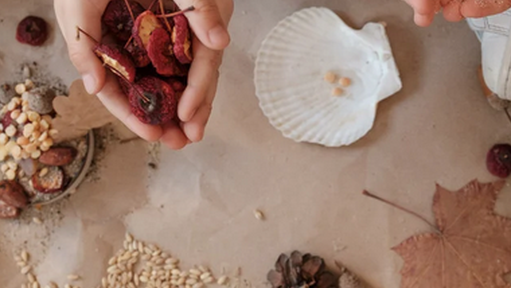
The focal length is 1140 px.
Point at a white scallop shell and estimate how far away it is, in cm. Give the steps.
Position in the image: (308, 73)
Edge pixels: (254, 81), (398, 72)
Size in pixels = sqrt((398 - 254)^2 + (81 - 72)^2) = 144 px
True size: about 9.0 cm
Depth = focal length * true size / size in pixels = 1140 * 9.0 / 144 = 71.2 cm
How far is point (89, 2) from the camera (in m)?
0.565
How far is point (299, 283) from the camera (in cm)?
67.0
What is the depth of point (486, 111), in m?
0.708
